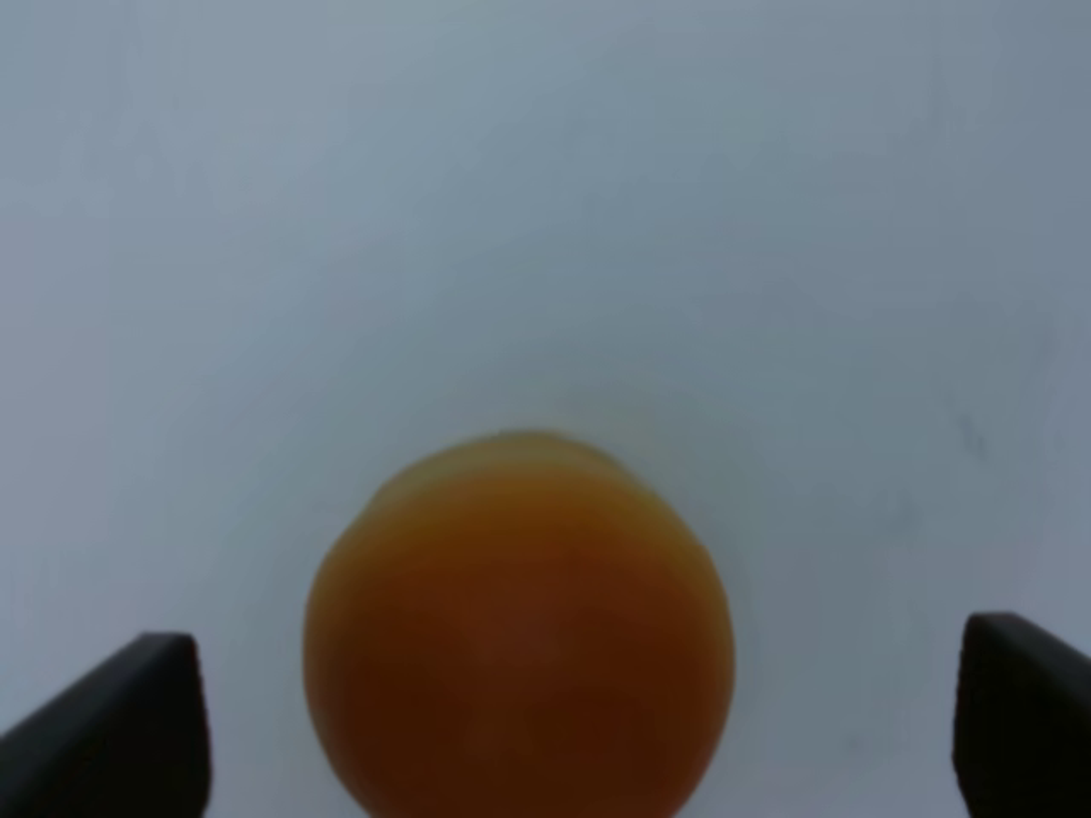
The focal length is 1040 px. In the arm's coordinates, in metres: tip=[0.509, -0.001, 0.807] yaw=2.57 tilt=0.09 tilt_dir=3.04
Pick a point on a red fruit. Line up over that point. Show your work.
Red fruit: pixel (520, 622)
Going straight down, the gripper lands at: (558, 613)
Offset right in the image ≈ -0.004 m
Offset up in the image ≈ 0.000 m
Image right, in the arm's axes = (cos(yaw), sin(yaw)) = (cos(2.57), sin(2.57)) = (-0.841, 0.541)
Image up, in the arm's axes = (-sin(yaw), cos(yaw)) = (-0.541, -0.841)
Move = offset right × image right + offset up × image up = -0.004 × (-0.841, 0.541) + 0.000 × (-0.541, -0.841) = (0.003, -0.002) m
Goal = tip + move = (0.509, -0.001) + (0.003, -0.002) = (0.512, -0.003) m
Length of the move = √(0.003² + (-0.002)²) = 0.004 m
Lined up before moving (within 0.02 m)? 0.004 < 0.02, so yes
